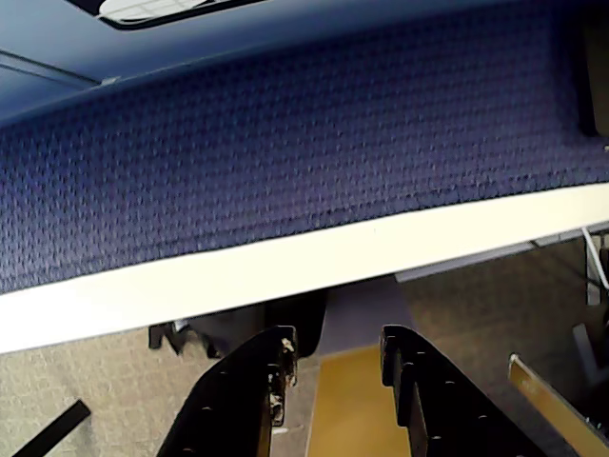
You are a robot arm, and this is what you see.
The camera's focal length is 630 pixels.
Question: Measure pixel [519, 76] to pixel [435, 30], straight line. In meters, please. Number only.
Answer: 0.040

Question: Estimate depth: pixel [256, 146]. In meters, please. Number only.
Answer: 0.260

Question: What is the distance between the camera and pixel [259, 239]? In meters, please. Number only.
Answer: 0.270

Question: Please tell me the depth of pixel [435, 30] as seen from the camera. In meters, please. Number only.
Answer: 0.252

